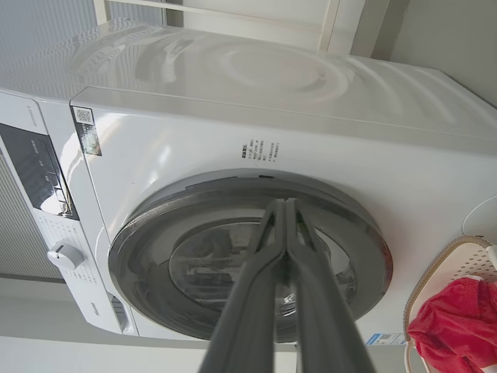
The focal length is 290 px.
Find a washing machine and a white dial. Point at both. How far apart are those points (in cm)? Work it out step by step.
Washing machine: at (166, 125), depth ≈ 37.2 cm
White dial: at (64, 256), depth ≈ 50.5 cm
Difference in the image plane ≈ 31.2 cm
Depth difference = 50.5 - 37.2 = 13.3 cm
Distance = √(difference in the image plane² + depth difference²) = √(31.2² + 13.3²) = 33.9 cm
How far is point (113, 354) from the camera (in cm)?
219.9
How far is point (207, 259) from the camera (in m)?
0.561
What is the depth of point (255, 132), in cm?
38.1
